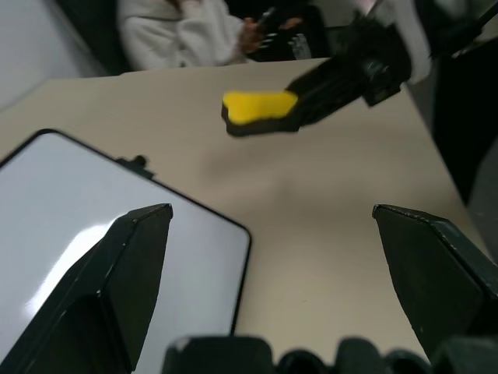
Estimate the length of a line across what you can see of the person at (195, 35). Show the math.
Real size ≈ 36.3 cm
Endpoints: (120, 35), (253, 35)
Size in pixels = 253 - 120 = 133 px
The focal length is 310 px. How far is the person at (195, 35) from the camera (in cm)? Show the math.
Depth = focal length × real size / size in pixels = 310 × 36.3 / 133 = 84.6 cm
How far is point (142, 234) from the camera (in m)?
0.078
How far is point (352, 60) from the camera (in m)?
0.221
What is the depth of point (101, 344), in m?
0.062
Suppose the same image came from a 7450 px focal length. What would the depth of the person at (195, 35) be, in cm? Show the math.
Depth = focal length × real size / size in pixels = 7450 × 36.3 / 133 = 2033.3 cm
